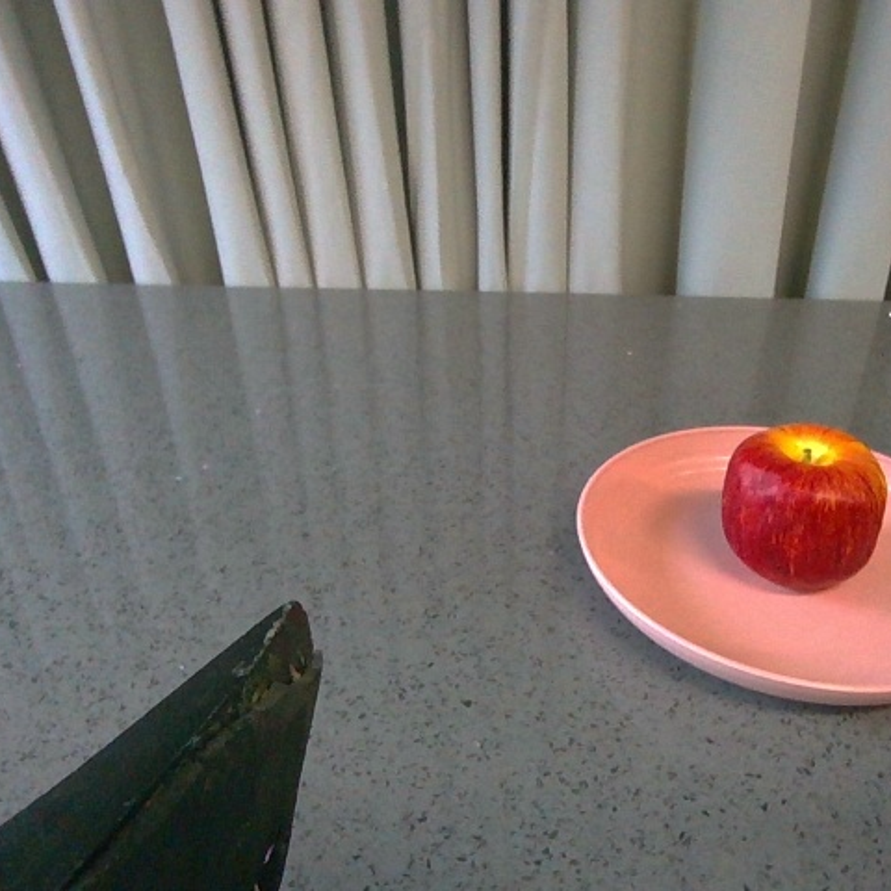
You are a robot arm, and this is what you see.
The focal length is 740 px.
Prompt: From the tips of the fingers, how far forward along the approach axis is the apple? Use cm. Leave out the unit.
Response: 18.0

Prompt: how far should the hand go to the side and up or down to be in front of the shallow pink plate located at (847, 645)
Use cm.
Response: right 12.0, then down 15.6

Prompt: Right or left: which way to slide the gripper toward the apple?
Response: right

